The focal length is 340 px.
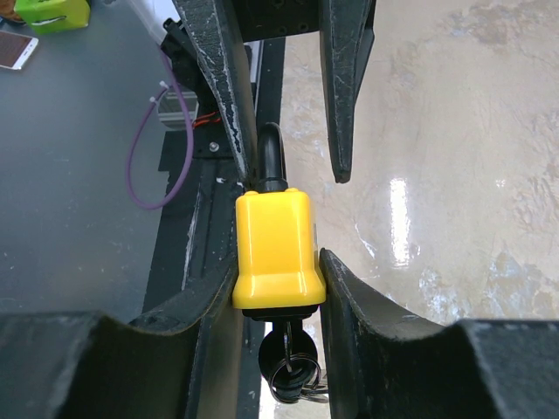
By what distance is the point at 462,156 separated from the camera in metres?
0.425

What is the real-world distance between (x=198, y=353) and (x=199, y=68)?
1.253 ft

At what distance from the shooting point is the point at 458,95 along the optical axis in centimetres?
45.7

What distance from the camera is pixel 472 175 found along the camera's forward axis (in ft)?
1.361

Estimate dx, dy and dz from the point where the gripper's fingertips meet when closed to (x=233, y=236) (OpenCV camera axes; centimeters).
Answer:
(-6.5, 1.0, 28.3)

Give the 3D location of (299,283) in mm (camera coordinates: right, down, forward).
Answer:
(4, 19, 98)

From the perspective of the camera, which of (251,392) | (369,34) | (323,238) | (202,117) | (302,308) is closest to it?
(302,308)

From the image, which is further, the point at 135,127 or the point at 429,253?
the point at 135,127

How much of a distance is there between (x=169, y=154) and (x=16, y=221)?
24.4 centimetres

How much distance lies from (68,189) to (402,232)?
0.466 m

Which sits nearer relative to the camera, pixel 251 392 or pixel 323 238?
pixel 251 392

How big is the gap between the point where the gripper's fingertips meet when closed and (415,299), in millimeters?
278

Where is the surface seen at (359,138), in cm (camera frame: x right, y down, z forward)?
(9.7, -10.2, 45.7)

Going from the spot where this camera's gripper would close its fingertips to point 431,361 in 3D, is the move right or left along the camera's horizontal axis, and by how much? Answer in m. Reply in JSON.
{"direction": "right", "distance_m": 0.020}

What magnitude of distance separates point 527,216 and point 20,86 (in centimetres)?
79.8

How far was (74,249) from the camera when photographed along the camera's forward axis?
18.03 inches

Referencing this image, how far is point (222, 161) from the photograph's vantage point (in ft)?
1.551

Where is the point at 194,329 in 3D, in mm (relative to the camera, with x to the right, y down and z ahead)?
(-18, 22, 65)

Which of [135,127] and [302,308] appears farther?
[135,127]

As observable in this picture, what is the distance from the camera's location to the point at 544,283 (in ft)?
1.184

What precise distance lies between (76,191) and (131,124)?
12.7cm

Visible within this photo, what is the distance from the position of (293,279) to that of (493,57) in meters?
0.524

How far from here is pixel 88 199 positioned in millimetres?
483

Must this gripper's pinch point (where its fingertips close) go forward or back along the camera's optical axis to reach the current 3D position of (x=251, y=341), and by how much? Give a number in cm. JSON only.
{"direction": "forward", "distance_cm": 24.0}

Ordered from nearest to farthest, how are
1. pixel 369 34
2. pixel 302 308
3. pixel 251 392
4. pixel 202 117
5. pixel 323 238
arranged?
pixel 302 308
pixel 369 34
pixel 251 392
pixel 323 238
pixel 202 117

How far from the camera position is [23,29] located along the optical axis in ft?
2.080

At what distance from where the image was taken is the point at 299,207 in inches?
4.09
